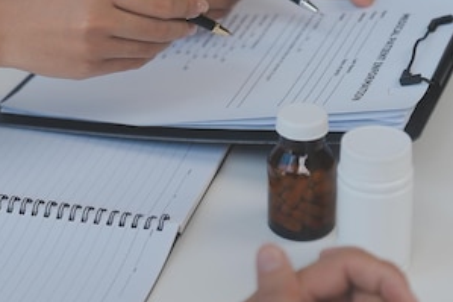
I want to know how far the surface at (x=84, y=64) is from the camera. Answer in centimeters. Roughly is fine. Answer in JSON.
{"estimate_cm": 106}

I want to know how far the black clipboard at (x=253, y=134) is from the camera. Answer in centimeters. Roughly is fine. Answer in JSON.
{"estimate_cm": 105}

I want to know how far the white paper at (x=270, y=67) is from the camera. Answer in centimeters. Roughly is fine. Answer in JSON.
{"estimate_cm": 111}

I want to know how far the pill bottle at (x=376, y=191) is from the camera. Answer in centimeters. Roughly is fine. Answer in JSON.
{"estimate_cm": 94}

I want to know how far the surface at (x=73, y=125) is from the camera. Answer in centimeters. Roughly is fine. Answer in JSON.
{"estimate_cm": 110}

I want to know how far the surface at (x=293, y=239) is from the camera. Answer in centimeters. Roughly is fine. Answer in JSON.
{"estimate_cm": 100}

